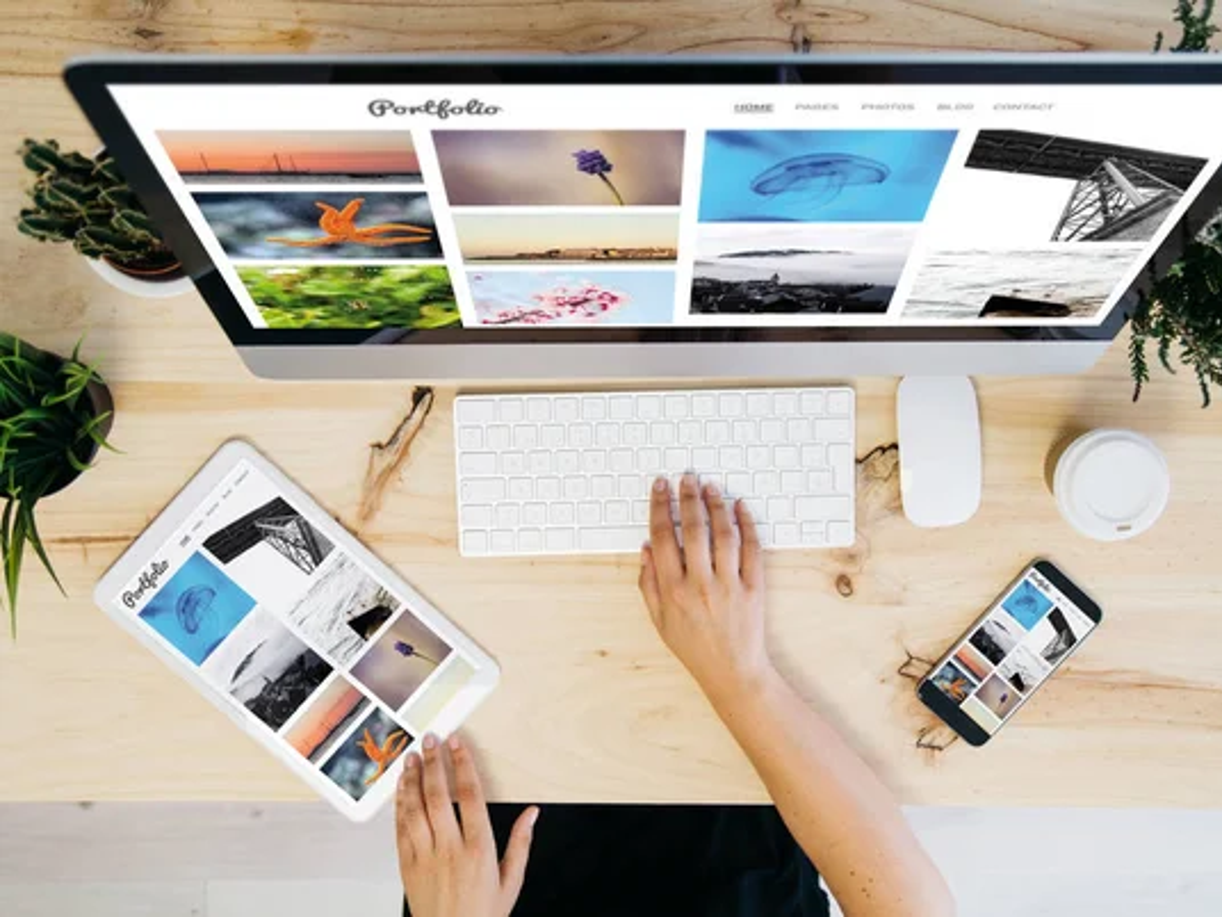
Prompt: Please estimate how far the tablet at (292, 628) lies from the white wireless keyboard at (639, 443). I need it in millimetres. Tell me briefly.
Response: roughly 264 mm

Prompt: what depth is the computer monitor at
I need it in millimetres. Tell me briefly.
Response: Somewhere near 655 mm.

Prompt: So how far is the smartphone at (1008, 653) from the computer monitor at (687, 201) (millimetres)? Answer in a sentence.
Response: It's about 410 mm.

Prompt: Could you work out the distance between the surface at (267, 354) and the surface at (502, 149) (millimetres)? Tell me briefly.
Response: Roughly 239 mm in a straight line.

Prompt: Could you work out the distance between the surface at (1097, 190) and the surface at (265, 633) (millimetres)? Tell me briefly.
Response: About 590 mm, straight-line.

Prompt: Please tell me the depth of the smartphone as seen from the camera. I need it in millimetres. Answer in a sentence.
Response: It's roughly 877 mm from the lens.

